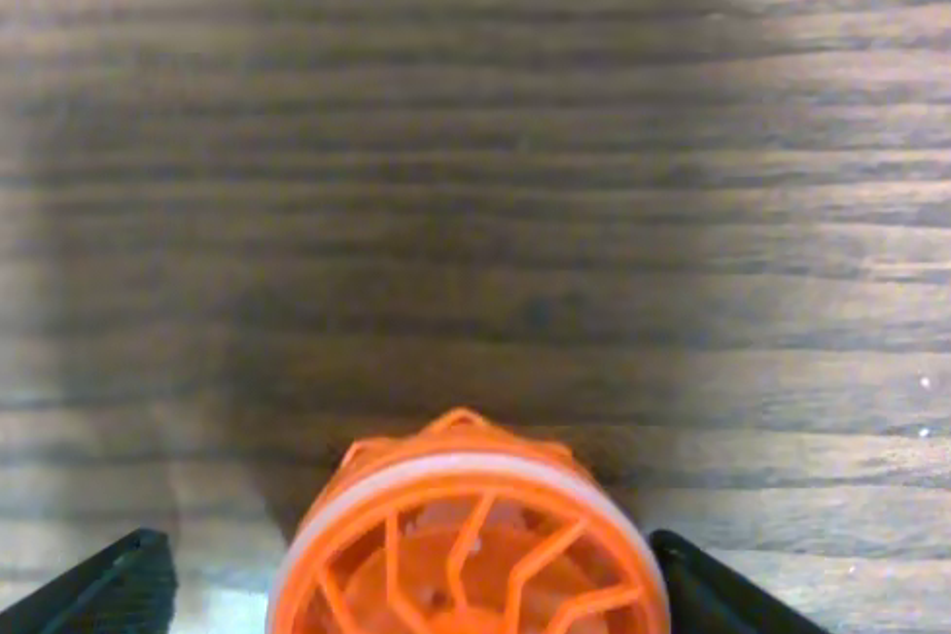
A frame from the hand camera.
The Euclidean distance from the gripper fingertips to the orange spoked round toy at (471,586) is 2.1 centimetres.
